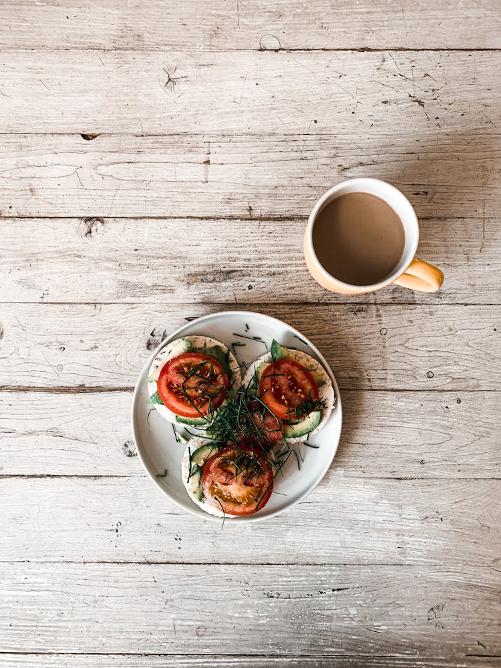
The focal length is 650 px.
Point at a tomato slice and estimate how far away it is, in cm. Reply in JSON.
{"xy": [237, 480], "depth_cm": 59.2}
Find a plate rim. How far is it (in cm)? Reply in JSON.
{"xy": [176, 336], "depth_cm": 63.1}
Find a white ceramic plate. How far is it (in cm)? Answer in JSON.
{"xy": [172, 451], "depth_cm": 64.3}
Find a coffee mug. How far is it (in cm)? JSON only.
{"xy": [407, 260], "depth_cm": 57.9}
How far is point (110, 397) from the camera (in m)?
0.671
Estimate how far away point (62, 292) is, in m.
0.670
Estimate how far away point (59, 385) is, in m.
0.671
